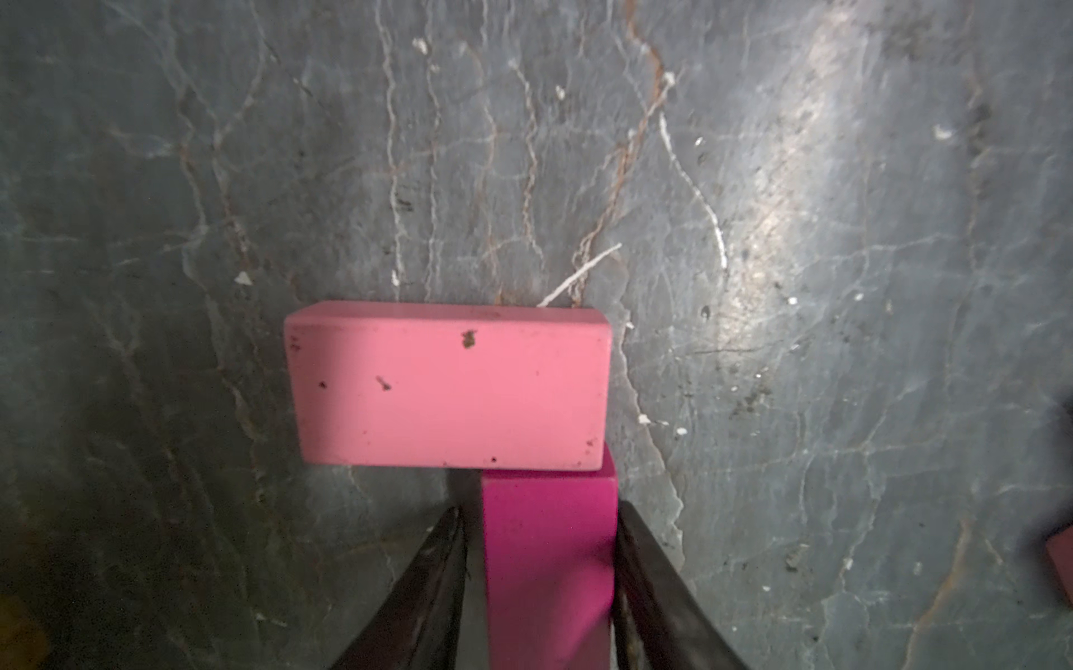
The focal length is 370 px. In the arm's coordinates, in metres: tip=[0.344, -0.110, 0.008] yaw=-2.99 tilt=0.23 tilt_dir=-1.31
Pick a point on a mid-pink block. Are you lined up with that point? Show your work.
Mid-pink block: pixel (549, 512)
Spot straight below the gripper: (535, 532)
Offset right in the image: about 0.004 m
Offset up in the image: about 0.017 m
Image right, in the arm's axes = (cos(yaw), sin(yaw)) = (cos(-2.99), sin(-2.99)) = (-0.989, -0.151)
Image up, in the arm's axes = (-sin(yaw), cos(yaw)) = (0.151, -0.989)
Move = offset right * image right + offset up * image up = 0.004 * (-0.989, -0.151) + 0.017 * (0.151, -0.989) = (-0.001, -0.017) m
Target = tip + move = (0.344, -0.110) + (-0.001, -0.017) = (0.343, -0.127) m
Distance to move = sqrt((-0.001)^2 + (-0.017)^2) = 0.017 m
Lined up (within 0.02 m)? 0.017 < 0.02, so yes
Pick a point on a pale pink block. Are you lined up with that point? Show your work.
Pale pink block: pixel (422, 384)
Spot straight below the gripper: (535, 532)
Offset right in the image: about -0.021 m
Offset up in the image: about 0.044 m
Image right, in the arm's axes = (cos(yaw), sin(yaw)) = (cos(-2.99), sin(-2.99)) = (-0.989, -0.151)
Image up, in the arm's axes = (-sin(yaw), cos(yaw)) = (0.151, -0.989)
Move = offset right * image right + offset up * image up = -0.021 * (-0.989, -0.151) + 0.044 * (0.151, -0.989) = (0.027, -0.040) m
Target = tip + move = (0.344, -0.110) + (0.027, -0.040) = (0.371, -0.150) m
Distance to move = sqrt(0.027^2 + (-0.040)^2) = 0.048 m
Lined up (within 0.02 m)? 0.048 >= 0.02, so no
